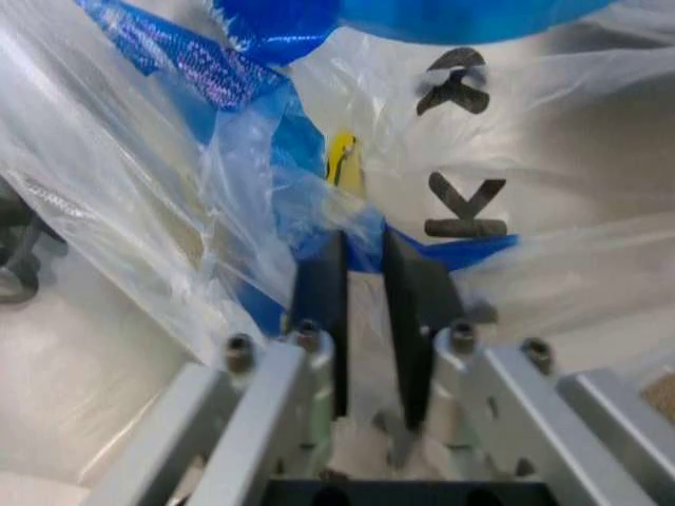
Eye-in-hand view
### Would you say point column 130, row 83 lies more than 2 inches from where the camera is?
yes

### Would you say point column 57, row 333 lies more than 20 inches from where the camera is?
no

### Would you say point column 68, row 181 lies more than 3.7 inches from where the camera is?
yes

### Would you say point column 34, row 463 lies more than 20 inches from where the camera is?
no

